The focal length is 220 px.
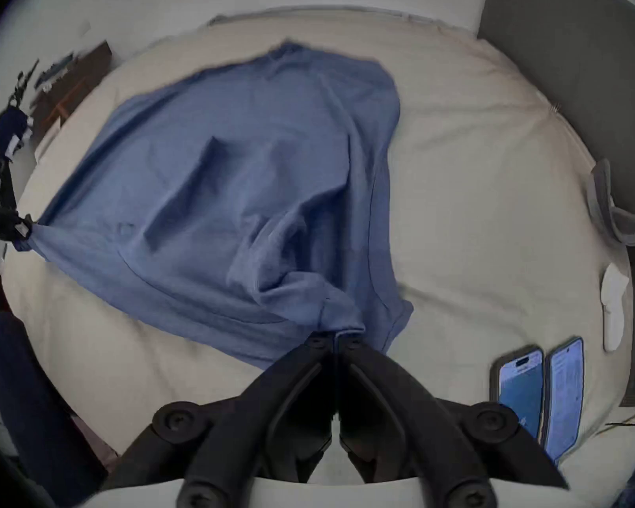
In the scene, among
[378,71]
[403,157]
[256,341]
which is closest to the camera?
[256,341]

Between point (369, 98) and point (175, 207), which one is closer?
point (175, 207)

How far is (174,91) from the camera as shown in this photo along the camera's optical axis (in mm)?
298

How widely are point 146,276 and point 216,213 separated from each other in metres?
0.091

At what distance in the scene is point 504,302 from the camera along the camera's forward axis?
167 millimetres

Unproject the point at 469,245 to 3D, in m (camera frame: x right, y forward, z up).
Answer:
(0.149, 0.187, 0.006)

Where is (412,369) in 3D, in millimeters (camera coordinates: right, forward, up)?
(76, 159, -97)

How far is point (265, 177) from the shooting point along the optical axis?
0.650 ft

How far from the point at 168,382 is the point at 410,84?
521 millimetres

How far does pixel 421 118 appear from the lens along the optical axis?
246 millimetres

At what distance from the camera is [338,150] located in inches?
8.35

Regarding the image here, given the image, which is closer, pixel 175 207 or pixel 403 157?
pixel 175 207

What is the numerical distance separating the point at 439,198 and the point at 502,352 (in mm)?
172

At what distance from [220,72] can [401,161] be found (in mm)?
380

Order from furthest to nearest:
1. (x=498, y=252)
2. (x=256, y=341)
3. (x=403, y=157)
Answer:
(x=403, y=157)
(x=498, y=252)
(x=256, y=341)

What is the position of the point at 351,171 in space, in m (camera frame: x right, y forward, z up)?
(0.032, 0.200, 0.077)

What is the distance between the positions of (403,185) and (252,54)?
1.527ft

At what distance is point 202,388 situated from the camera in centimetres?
16.8

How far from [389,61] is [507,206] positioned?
0.353 m

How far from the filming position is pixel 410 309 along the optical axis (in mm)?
173

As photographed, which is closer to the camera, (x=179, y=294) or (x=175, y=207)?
(x=179, y=294)

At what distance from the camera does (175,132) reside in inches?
9.78

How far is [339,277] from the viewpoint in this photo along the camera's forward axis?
17.0 centimetres
